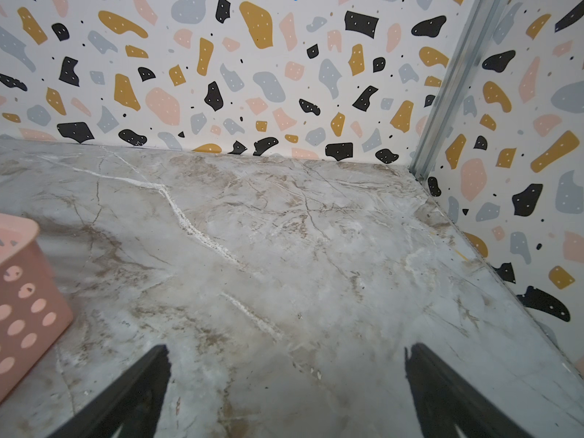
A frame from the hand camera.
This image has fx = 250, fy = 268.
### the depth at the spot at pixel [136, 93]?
Approx. 414 millimetres

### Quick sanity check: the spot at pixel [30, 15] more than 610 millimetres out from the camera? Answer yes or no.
No

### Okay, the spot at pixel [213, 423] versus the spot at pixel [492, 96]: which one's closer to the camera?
The spot at pixel [213, 423]

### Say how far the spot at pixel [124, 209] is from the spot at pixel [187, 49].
Approx. 255 millimetres

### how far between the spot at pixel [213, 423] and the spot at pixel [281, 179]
Approx. 296 millimetres

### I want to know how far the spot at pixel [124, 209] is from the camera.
Approx. 301 millimetres

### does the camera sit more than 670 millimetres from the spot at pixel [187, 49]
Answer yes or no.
No

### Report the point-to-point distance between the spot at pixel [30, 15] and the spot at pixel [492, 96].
Approx. 683 millimetres

